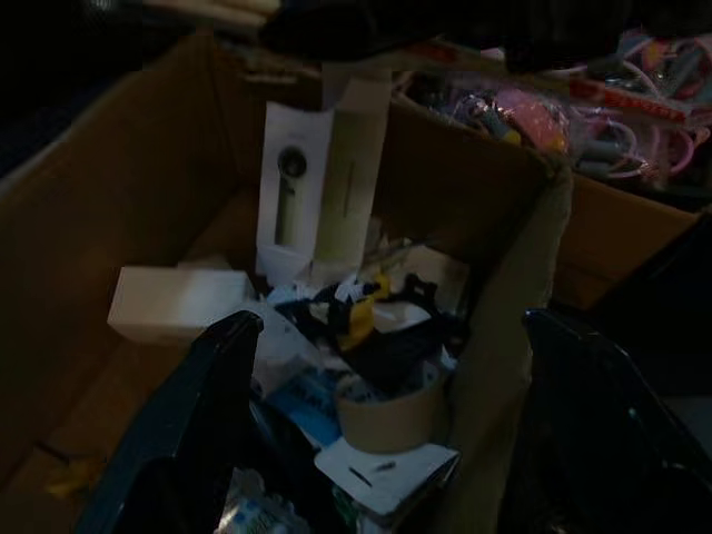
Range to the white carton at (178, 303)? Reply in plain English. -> About 31.6 centimetres.
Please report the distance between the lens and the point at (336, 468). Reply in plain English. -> Approximately 25.8 centimetres.
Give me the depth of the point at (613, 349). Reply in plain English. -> I'd say 8.2 centimetres.
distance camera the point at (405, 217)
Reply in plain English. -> Maybe 38.7 centimetres.
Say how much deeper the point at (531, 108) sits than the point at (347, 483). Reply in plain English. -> Roughly 32.5 centimetres.
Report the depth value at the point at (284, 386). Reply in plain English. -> It's about 29.1 centimetres away.
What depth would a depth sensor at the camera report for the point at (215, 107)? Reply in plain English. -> Somewhere near 36.6 centimetres.
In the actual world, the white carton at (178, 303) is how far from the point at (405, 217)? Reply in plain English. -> I'd say 19.2 centimetres.
